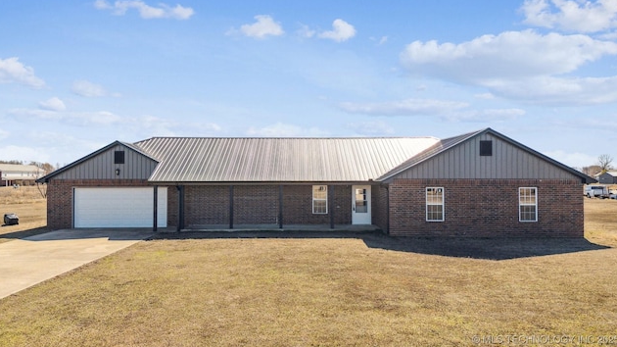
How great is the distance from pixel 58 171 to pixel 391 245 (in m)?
17.4

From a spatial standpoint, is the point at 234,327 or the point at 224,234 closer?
the point at 234,327

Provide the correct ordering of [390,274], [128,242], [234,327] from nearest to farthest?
1. [234,327]
2. [390,274]
3. [128,242]

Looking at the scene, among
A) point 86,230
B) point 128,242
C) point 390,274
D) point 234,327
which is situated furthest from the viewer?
point 86,230

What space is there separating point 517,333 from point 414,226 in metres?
11.6

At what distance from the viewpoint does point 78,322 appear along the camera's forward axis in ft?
25.1

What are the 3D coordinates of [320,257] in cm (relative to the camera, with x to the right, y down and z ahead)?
(41, 282, 1372)

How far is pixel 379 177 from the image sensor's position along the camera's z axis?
20844 mm

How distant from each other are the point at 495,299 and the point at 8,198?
57.0 meters

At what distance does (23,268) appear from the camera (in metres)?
12.2

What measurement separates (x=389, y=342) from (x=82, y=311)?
241 inches

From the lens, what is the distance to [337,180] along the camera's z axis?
824 inches

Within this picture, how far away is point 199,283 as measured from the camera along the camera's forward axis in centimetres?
1035

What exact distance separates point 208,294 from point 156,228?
12265 mm

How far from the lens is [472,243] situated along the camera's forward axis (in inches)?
656

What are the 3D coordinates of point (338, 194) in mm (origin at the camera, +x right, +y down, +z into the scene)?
(1640, 1159, 22359)

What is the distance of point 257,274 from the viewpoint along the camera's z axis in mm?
11211

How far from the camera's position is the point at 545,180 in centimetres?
1847

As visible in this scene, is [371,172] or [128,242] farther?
[371,172]

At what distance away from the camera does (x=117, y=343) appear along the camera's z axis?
261 inches

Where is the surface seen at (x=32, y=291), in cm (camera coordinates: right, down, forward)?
(-656, 281, 968)

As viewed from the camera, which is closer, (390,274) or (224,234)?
(390,274)

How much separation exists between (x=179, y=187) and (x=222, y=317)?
14.0 meters
